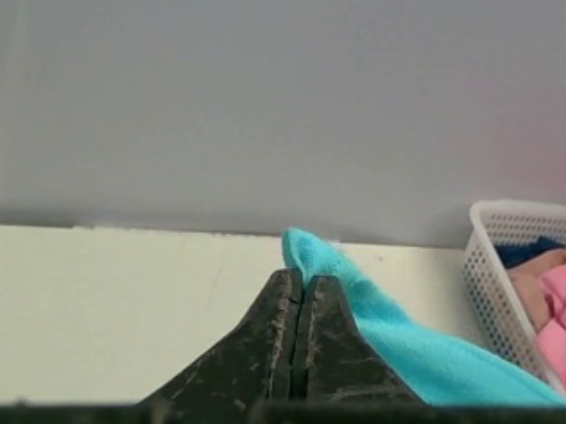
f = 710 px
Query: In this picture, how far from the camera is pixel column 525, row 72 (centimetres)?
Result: 72.8 cm
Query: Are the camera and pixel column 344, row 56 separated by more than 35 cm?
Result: yes
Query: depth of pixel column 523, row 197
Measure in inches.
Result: 36.1 in
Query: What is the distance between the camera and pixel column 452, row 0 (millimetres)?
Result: 631 mm
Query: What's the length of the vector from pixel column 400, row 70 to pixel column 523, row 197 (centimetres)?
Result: 33.2 cm
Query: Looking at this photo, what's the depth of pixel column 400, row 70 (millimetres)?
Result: 687 mm
